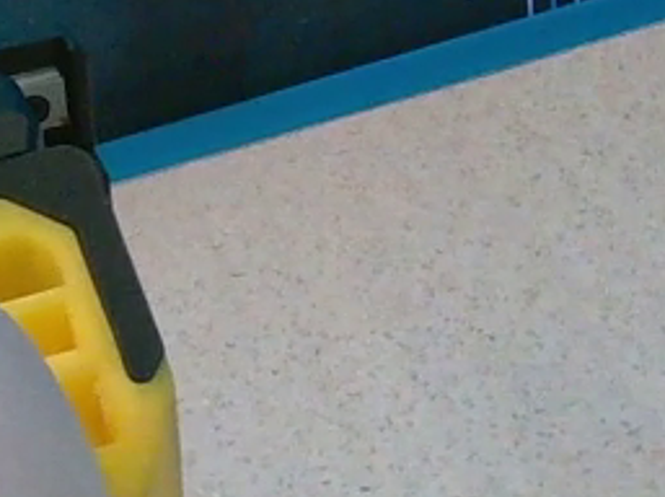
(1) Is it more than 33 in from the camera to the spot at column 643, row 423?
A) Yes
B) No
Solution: B
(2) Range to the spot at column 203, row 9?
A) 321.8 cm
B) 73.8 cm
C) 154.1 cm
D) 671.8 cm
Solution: B
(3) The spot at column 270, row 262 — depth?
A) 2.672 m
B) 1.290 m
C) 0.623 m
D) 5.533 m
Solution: C
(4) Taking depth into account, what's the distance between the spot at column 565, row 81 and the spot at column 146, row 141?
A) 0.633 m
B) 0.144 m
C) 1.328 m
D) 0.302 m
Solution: D
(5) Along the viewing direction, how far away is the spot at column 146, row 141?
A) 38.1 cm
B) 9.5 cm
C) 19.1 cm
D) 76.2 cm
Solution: D
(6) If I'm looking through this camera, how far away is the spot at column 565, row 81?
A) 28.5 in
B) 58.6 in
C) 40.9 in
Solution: A
